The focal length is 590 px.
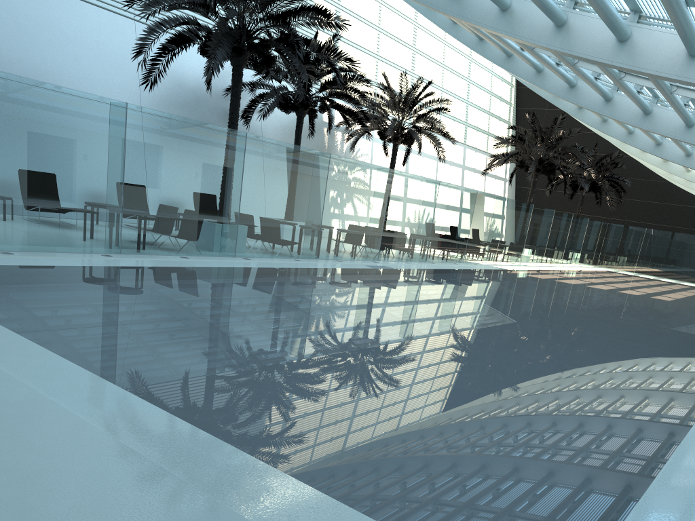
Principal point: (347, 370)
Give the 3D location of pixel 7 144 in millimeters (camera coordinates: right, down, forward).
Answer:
(-5210, -3464, 9076)

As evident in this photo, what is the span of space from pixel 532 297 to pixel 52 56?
13.9 m

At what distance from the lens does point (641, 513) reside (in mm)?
3750

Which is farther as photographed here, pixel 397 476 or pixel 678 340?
pixel 678 340

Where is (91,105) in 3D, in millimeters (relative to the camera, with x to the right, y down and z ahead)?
(-4273, -4435, 9896)

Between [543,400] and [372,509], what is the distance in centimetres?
325

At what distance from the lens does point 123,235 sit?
11010 mm

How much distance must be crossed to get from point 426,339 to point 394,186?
10.6 metres

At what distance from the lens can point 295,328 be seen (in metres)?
7.42

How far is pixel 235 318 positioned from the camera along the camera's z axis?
7.47 metres

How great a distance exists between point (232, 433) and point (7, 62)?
1536 centimetres

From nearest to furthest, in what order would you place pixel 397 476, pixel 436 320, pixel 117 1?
pixel 397 476 → pixel 436 320 → pixel 117 1

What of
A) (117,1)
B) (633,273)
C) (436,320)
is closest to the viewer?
(436,320)

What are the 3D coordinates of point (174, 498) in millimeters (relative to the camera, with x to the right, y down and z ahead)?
(-884, 651, 3015)

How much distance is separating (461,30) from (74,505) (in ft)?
54.6

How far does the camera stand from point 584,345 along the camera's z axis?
30.6 feet

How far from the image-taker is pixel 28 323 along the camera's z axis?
5840mm

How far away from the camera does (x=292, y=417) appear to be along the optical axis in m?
4.47

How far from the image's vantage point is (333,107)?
63.7ft

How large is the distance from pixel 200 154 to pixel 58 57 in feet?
23.6

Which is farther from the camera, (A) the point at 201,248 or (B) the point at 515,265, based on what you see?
(B) the point at 515,265

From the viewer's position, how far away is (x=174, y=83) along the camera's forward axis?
18472 millimetres

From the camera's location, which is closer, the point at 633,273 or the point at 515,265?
the point at 515,265
